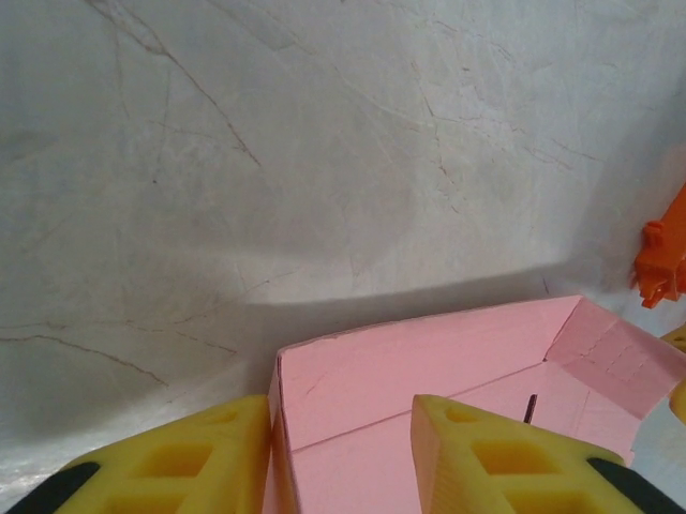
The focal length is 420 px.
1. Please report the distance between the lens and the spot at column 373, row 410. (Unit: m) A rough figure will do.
Approx. 0.14 m
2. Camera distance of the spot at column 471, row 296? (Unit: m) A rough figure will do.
Approx. 0.16 m
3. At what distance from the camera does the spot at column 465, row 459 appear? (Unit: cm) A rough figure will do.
Approx. 6 cm
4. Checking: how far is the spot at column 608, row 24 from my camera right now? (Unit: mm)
Approx. 159 mm
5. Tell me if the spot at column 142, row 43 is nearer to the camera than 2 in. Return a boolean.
False
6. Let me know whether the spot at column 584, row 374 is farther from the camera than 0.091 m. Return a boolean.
True
